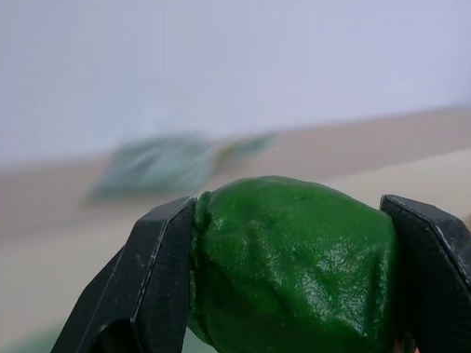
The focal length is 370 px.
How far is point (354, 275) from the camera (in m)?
0.076
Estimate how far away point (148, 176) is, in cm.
40.5
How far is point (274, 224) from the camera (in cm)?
8.1
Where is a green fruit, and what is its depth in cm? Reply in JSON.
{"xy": [295, 259], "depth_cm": 7.5}
